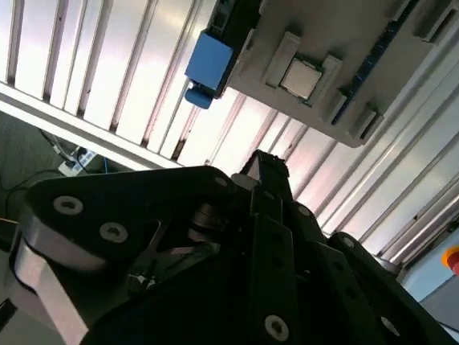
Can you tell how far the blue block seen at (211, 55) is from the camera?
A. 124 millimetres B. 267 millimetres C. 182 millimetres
C. 182 millimetres

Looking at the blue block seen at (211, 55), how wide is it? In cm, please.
2.0 centimetres

